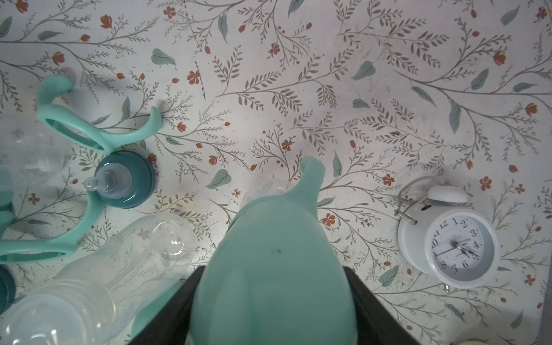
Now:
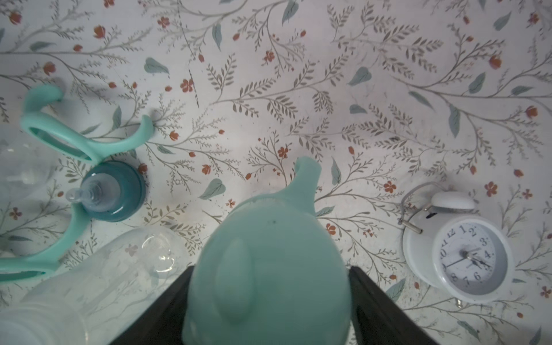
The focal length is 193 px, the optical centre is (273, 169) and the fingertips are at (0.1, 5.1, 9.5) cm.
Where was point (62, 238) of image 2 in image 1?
[79, 223]
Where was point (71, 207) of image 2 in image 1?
[86, 194]
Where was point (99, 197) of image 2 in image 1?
[113, 186]
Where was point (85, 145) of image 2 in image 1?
[98, 135]
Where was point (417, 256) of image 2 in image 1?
[411, 245]
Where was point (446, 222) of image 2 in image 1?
[440, 214]
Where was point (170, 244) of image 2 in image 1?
[180, 230]
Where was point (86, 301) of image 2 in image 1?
[109, 278]
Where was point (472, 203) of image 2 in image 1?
[466, 197]
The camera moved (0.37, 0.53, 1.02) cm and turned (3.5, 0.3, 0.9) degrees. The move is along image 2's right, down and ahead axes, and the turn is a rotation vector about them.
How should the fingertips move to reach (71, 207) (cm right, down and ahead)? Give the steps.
Same point in image 1: (86, 194)
Lens distortion: small
With the camera's turn undone = (86, 194) rotated by (-3.5, -0.3, -0.9) degrees = (83, 209)
Disparity in x = 83 - 71 = 12 px
Pixels from centre = 83 - 273 = -190 px
Depth = (focal length × move right - pixels from centre × move ahead) / disparity = (193 × 0.37 - (-190) × 1.02) / 12 = (71.41 - (-193.8)) / 12 = 265.21 / 12 = 22.1 cm
Right of the camera ≈ -23.2 cm
Down from the camera ≈ 4.1 cm
From the fingertips = (right, down, depth) - fingertips = (-23.2, 4.1, 22.1) - (0.1, 5.1, 9.5) = (-23.3, -1.0, 12.6) cm
Would the fingertips close on that exact spot? no
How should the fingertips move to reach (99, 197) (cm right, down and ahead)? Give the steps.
Same point in image 1: (113, 186)
Lens distortion: small
With the camera's turn undone = (113, 186) rotated by (-3.5, -0.3, -0.9) degrees = (110, 201)
Disparity in x = 110 - 99 = 11 px
Pixels from centre = 110 - 273 = -163 px
Depth = (focal length × move right - pixels from centre × move ahead) / disparity = (193 × 0.37 - (-163) × 1.02) / 11 = (71.41 - (-166.26)) / 11 = 237.67 / 11 = 21.6 cm
Right of the camera = (x - centre x) × depth / focal length = (99 - 273) × 21.6 / 193 = -19.5 cm
Down from the camera = (y - centre y) × depth / focal length = (197 - 169) × 21.6 / 193 = 3.1 cm
From the fingertips = (right, down, depth) - fingertips = (-19.5, 3.1, 21.6) - (0.1, 5.1, 9.5) = (-19.6, -2.0, 12.1) cm
Would the fingertips close on that exact spot? no
